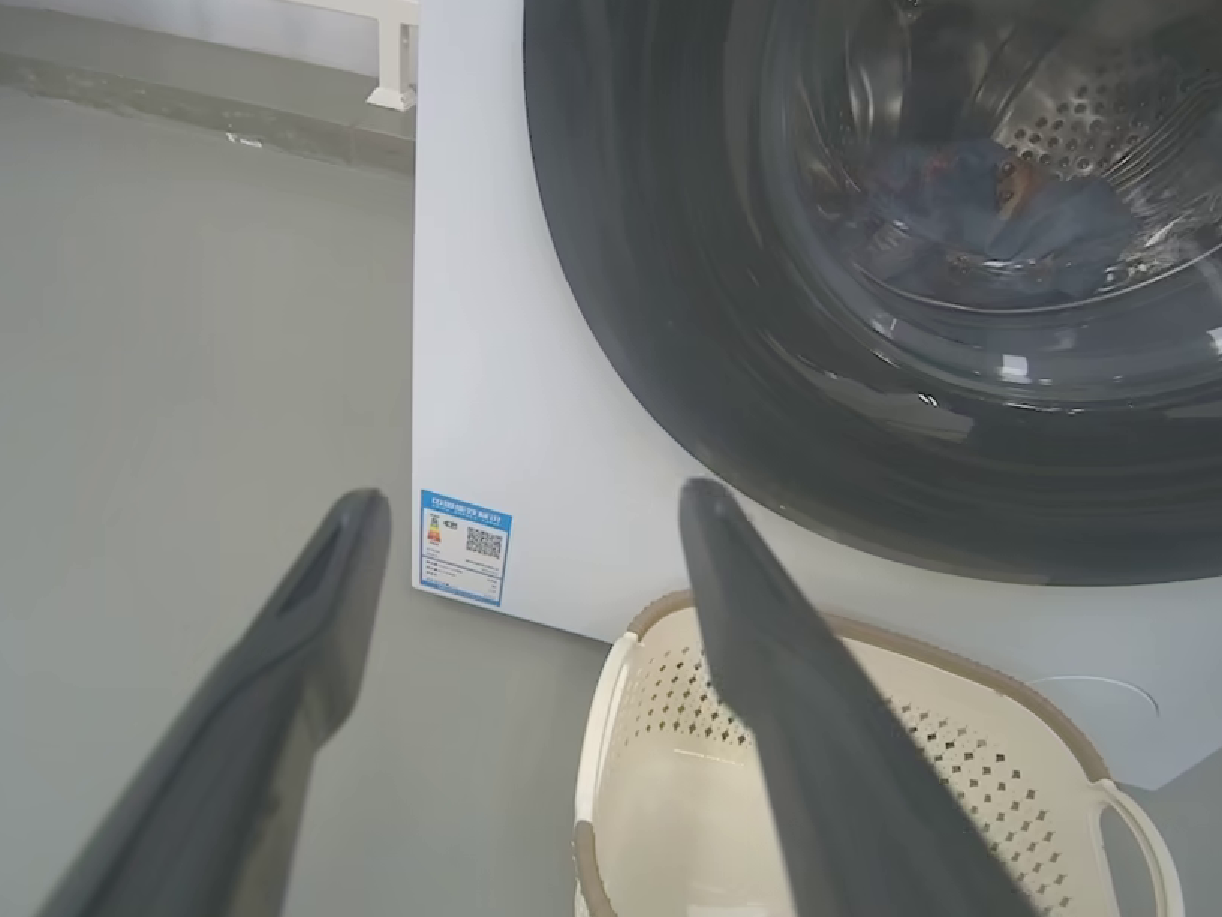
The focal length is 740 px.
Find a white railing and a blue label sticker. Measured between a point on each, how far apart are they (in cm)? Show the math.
White railing: at (385, 2), depth ≈ 98.6 cm
Blue label sticker: at (466, 529), depth ≈ 49.7 cm
Difference across the image ≈ 63.2 cm
Depth difference = 98.6 - 49.7 = 48.9 cm
Total distance = √(difference across the image² + depth difference²) = √(63.2² + 48.9²) = 79.9 cm
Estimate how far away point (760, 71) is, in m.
0.31
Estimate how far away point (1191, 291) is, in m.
0.36
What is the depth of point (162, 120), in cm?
113.6
